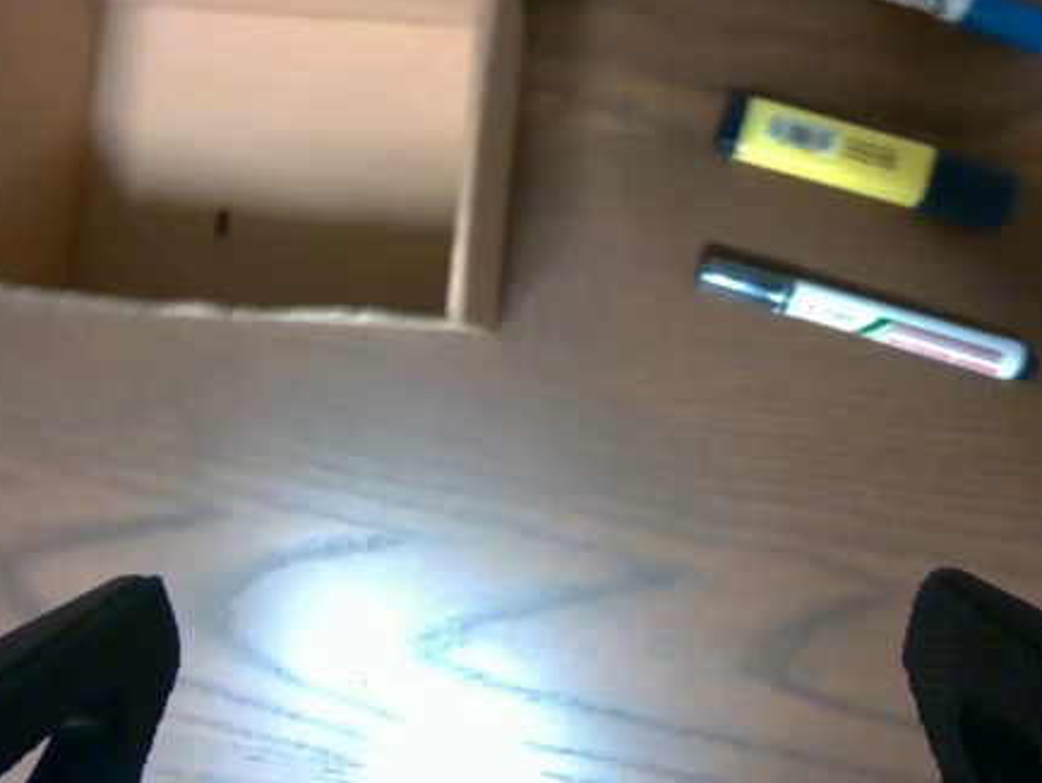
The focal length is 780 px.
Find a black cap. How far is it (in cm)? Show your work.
Pixel: (968, 195)
Endpoints: (930, 183), (1011, 207)
Size in the image = √((1011 - 930)² + (207 - 183)²) = 84 px
Physical size ≈ 3.2 cm
Distance = focal length · physical size / size in the image = 780 · 3.2 / 84 = 29.7 cm
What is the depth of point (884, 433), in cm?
31.8
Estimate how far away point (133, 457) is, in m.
0.33
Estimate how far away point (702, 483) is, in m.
0.32
